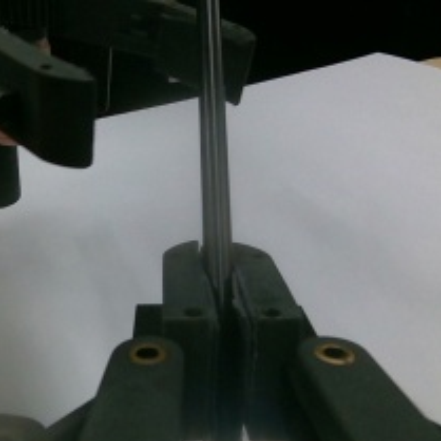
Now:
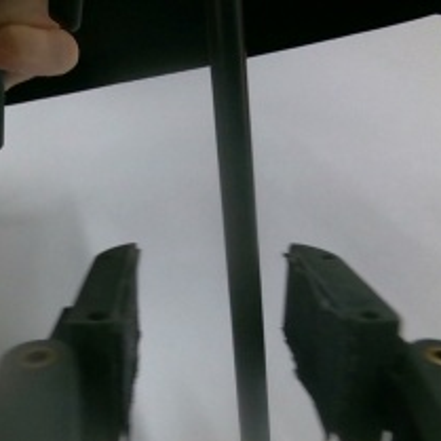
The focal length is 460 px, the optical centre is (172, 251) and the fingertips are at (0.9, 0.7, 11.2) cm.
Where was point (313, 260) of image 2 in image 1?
[242, 258]
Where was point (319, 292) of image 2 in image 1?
[236, 290]
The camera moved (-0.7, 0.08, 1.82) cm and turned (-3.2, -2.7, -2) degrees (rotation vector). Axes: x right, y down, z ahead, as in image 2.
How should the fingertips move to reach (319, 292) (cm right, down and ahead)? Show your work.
Match in image 1: (236, 290)
Lens distortion: small
With the camera's turn undone = (236, 290) rotated by (3.2, 2.7, 2) degrees = (257, 267)
Shift in x = 257 - 319 = -62 px
Pixels from centre = 257 - 172 = 85 px
Depth = (focal length × move right - pixels from centre × move ahead) / shift = (460 × (-0.7) - 85 × 1.82) / (-62) = (-322 - 154.7) / (-62) = -476.7 / (-62) = 7.7 cm
Right of the camera = (x - centre x) × depth / focal length = (319 - 172) × 7.7 / 460 = 2.5 cm
Down from the camera = (y - centre y) × depth / focal length = (292 - 251) × 7.7 / 460 = 0.7 cm
Offset = (right, down, depth) - fingertips = (2.5, 0.7, 7.7) - (0.9, 0.7, 11.2) = (1.6, 0.0, -3.5) cm
Between the fingers? maybe
